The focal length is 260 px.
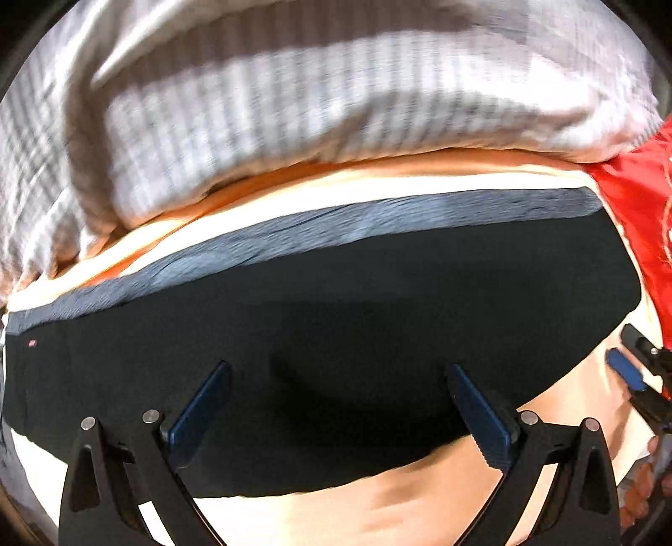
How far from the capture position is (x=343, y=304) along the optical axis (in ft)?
0.63

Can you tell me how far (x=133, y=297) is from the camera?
0.22 m

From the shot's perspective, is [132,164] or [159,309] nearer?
[132,164]

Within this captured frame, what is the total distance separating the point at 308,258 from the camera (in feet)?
0.69

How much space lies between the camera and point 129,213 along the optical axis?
0.17 m

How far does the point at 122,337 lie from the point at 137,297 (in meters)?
0.05

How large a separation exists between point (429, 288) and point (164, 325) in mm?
236

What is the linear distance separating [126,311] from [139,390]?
3.56 inches

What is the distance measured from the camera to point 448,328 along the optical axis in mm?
174

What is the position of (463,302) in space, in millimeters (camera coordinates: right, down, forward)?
(97, 14, 180)

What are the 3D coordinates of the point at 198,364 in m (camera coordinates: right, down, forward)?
(-0.115, 0.067, 0.188)

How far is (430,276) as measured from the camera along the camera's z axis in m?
0.19

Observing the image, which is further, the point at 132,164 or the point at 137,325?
the point at 137,325

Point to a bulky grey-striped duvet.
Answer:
(336, 105)

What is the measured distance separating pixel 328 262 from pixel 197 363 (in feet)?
0.46

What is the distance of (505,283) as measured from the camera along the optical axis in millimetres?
179

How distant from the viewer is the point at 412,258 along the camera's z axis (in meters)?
0.20
